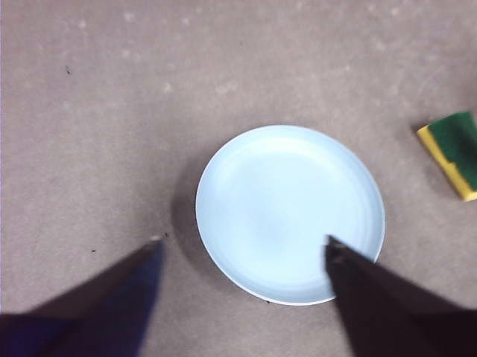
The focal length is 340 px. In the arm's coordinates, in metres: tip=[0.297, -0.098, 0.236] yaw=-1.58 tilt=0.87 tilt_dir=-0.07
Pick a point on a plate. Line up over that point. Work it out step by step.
Plate: at (282, 186)
Spot straight below the gripper: (229, 319)
Offset right in the image ≈ 0.059 m
Offset up in the image ≈ 0.143 m
Image right, in the arm's axes = (cos(yaw), sin(yaw)) = (cos(-1.58), sin(-1.58)) = (-0.009, -1.000)
Image up, in the arm's axes = (-sin(yaw), cos(yaw)) = (1.000, -0.009)
Move = offset right * image right + offset up * image up = 0.059 * (-0.009, -1.000) + 0.143 * (1.000, -0.009) = (0.142, -0.060) m
Target = tip + move = (0.297, -0.098) + (0.142, -0.060) = (0.439, -0.158) m
Length of the move = sqrt(0.142^2 + (-0.060)^2) = 0.154 m
Lined up to begin with (within 0.02 m)? 0.154 >= 0.02, so no
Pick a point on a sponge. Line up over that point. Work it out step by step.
Sponge: at (449, 137)
Spot straight below the gripper: (229, 319)
Offset right in the image ≈ 0.262 m
Offset up in the image ≈ 0.200 m
Image right, in the arm's axes = (cos(yaw), sin(yaw)) = (cos(-1.58), sin(-1.58)) = (-0.009, -1.000)
Image up, in the arm's axes = (-sin(yaw), cos(yaw)) = (1.000, -0.009)
Move = offset right * image right + offset up * image up = 0.262 * (-0.009, -1.000) + 0.200 * (1.000, -0.009) = (0.198, -0.264) m
Target = tip + move = (0.297, -0.098) + (0.198, -0.264) = (0.495, -0.362) m
Length of the move = sqrt(0.198^2 + (-0.264)^2) = 0.330 m
Lined up to begin with (within 0.02 m)? 0.330 >= 0.02, so no
